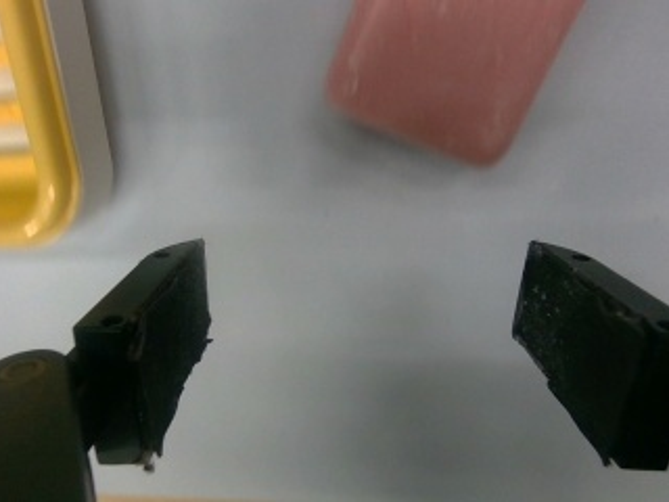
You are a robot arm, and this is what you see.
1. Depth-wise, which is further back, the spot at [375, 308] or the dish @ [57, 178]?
the spot at [375, 308]
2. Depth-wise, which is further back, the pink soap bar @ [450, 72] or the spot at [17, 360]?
the pink soap bar @ [450, 72]
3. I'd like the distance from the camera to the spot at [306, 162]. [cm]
approximately 15 cm
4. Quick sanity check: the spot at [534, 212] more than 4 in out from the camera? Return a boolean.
true
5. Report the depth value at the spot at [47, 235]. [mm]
approximately 132 mm
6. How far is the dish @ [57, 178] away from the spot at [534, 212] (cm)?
approximately 15 cm
